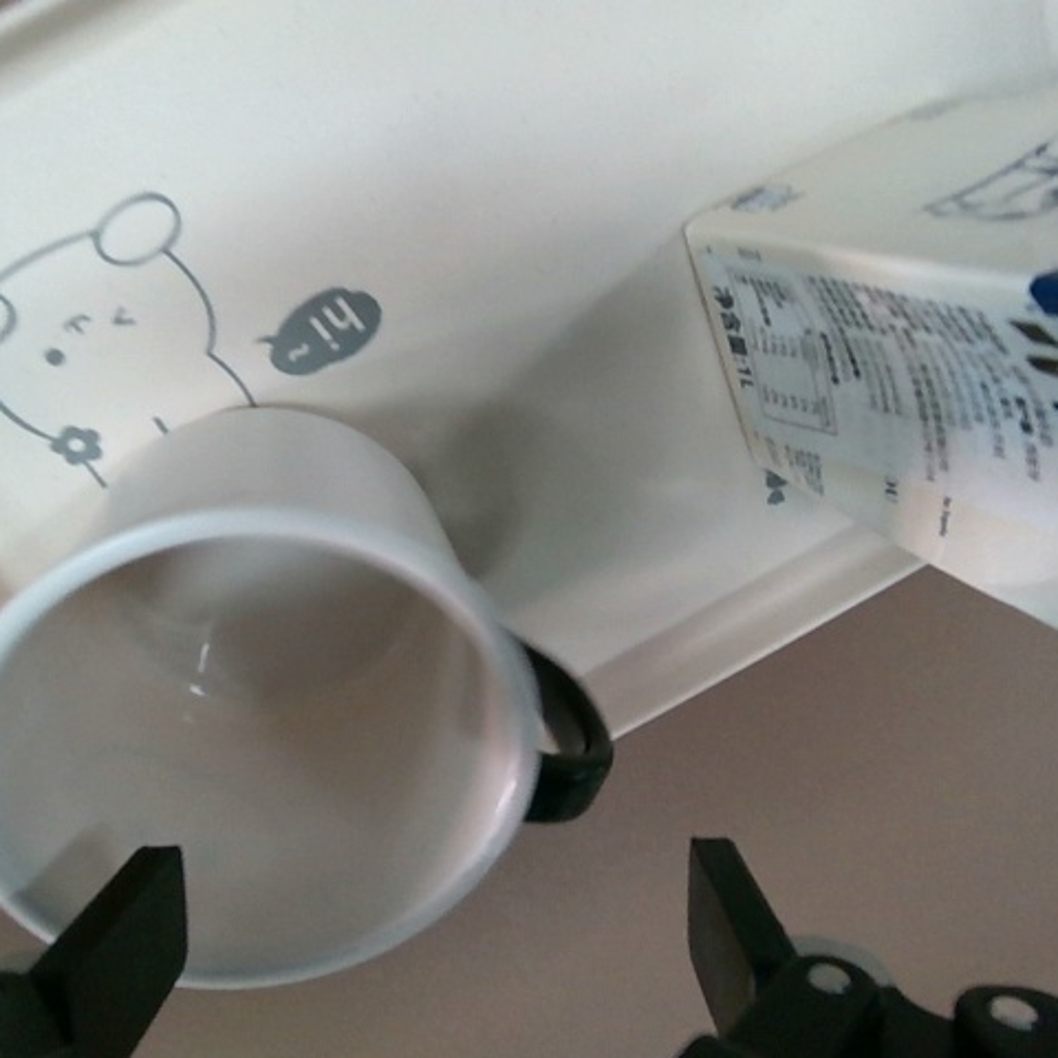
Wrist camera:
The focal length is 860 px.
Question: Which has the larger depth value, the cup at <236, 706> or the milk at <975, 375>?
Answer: cup

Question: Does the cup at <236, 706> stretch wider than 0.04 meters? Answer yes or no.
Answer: yes

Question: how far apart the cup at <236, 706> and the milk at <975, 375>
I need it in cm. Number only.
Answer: 18.4

